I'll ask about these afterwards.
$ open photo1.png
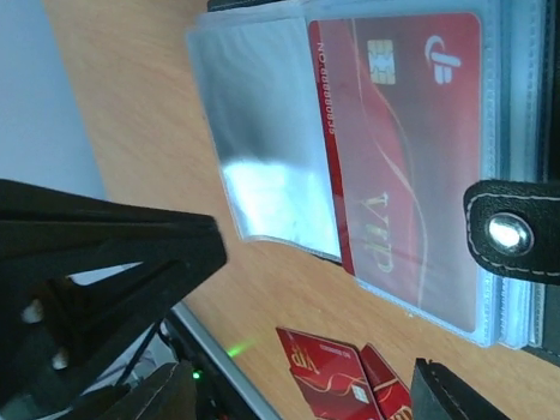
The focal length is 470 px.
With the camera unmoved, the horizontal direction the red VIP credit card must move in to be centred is left.
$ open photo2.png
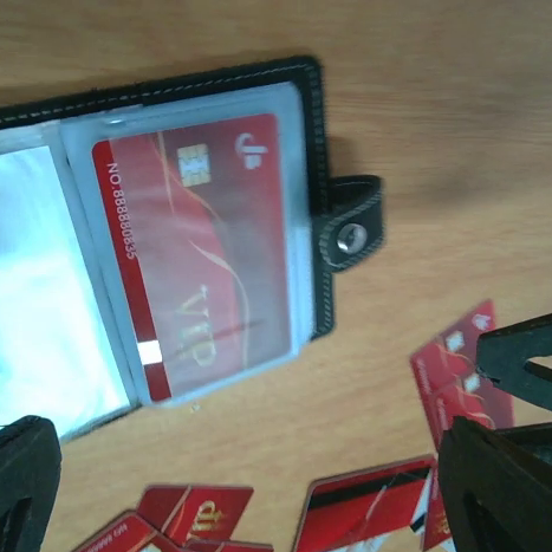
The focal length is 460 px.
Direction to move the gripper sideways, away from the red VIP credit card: right.
